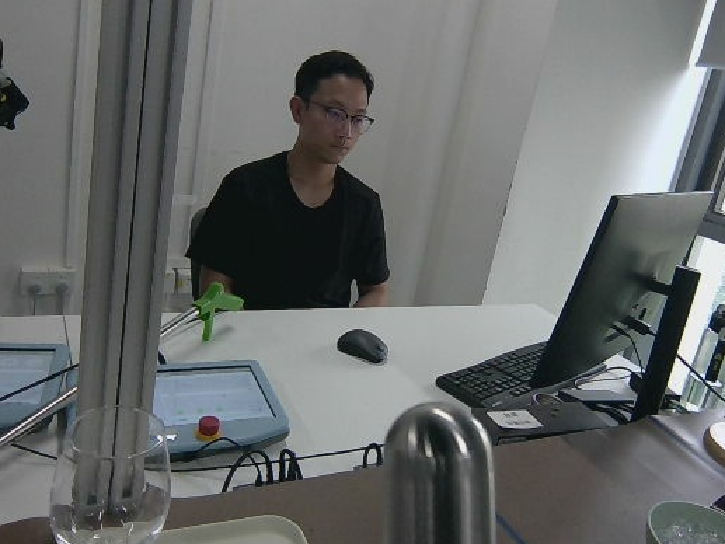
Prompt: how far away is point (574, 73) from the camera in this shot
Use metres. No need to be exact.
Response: Approximately 2.41 m.

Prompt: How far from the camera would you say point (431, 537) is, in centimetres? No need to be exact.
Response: The depth is 13 cm.

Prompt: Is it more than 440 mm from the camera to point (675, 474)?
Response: yes

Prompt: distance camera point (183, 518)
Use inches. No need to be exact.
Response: 26 in from the camera.

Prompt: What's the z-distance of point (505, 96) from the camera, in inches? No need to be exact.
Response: Somewhere near 97 in.

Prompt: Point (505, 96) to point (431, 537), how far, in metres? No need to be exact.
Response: 2.49 m

